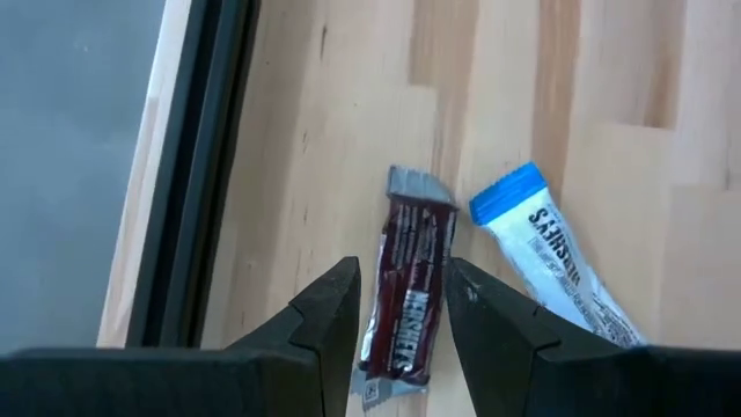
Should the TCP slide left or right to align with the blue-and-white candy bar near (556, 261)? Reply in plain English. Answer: It's right for the blue-and-white candy bar near (556, 261).
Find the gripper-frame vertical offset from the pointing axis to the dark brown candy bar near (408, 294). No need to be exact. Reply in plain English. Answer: The gripper should go 2 centimeters down.
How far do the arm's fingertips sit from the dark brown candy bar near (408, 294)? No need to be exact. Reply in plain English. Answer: I'd put it at 3 centimeters.
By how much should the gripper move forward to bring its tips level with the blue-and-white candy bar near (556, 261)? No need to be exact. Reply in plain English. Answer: 2 centimeters from the fingertips.
